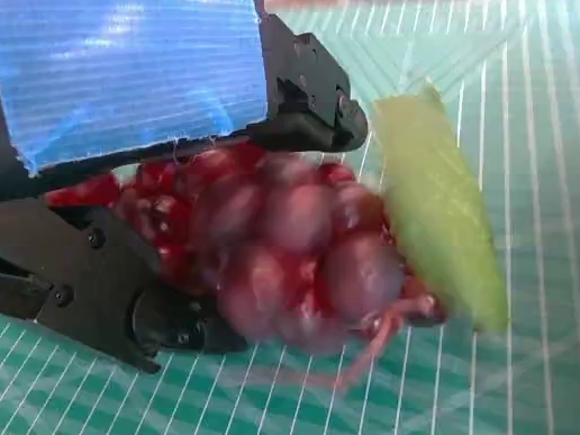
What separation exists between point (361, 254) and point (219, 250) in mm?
39

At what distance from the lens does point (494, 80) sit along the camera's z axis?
233mm

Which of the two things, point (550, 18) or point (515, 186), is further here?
point (550, 18)

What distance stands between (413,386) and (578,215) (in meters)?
0.093

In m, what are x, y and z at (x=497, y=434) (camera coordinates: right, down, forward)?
(0.056, 0.059, 0.122)

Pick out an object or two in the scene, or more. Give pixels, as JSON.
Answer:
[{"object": "pale green leaf", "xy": [440, 216]}]

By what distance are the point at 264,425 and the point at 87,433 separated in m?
0.060

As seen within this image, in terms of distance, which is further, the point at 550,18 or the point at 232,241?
the point at 550,18

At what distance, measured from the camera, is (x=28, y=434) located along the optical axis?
0.143 metres

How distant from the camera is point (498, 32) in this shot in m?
0.266

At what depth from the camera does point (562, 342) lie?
136 mm

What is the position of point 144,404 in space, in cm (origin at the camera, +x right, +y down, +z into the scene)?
(-4.8, 6.2, 14.4)

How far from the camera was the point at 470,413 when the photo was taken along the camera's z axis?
0.126 meters

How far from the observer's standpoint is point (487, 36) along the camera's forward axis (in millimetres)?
264

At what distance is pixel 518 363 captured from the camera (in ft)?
0.439

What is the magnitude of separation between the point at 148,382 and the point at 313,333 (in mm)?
69

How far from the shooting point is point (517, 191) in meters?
0.179

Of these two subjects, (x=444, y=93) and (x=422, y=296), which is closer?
(x=422, y=296)
